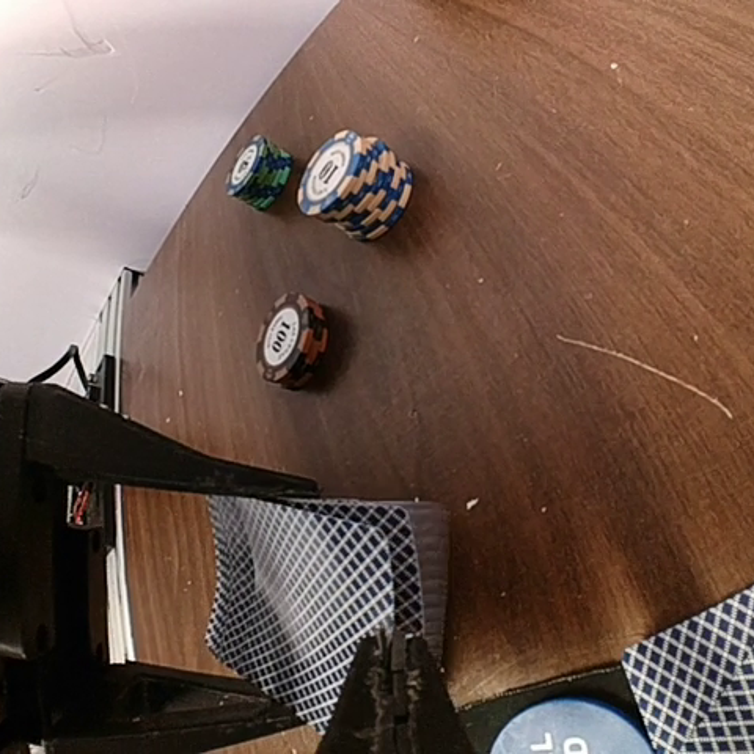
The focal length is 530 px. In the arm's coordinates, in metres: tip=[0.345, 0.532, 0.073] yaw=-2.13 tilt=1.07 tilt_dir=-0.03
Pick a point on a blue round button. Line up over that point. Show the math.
Blue round button: at (561, 726)
Where the gripper would land: (529, 638)
Error right in the image: about 0.011 m
Error up in the image: about -0.023 m
Image right, in the arm's axes = (cos(yaw), sin(yaw)) = (cos(-2.13), sin(-2.13)) = (-0.531, -0.848)
Image up, in the arm's axes = (-sin(yaw), cos(yaw)) = (0.848, -0.531)
Move = error right * image right + error up * image up = 0.011 * (-0.531, -0.848) + (-0.023) * (0.848, -0.531) = (-0.025, 0.003) m
New position = tip + move = (0.345, 0.532) + (-0.025, 0.003) = (0.320, 0.535) m
Length of the move = sqrt((-0.025)^2 + 0.003^2) = 0.025 m
Already lined up (within 0.02 m)? 0.025 >= 0.02, so no
